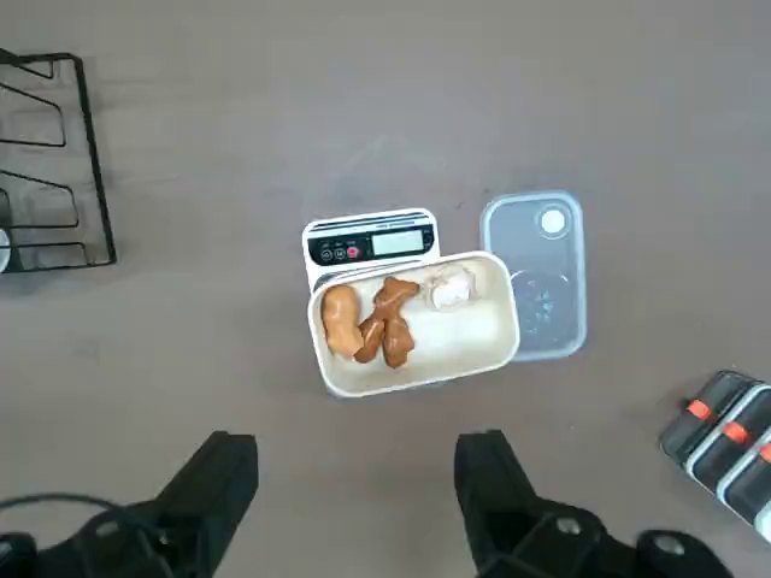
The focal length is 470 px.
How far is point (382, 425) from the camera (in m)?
0.57
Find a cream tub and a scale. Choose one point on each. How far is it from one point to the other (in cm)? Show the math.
Cream tub: at (482, 342), depth ~ 50.0 cm
Scale: at (370, 240), depth ~ 51.5 cm
Difference in the image plane ~ 16.4 cm
Depth difference = 51.5 - 50.0 = 1.5 cm
Total distance = sqrt(difference in the image plane**2 + depth difference**2) = sqrt(16.4**2 + 1.5**2) = 16.5 cm
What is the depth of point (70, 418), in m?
0.57
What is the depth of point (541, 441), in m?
0.57
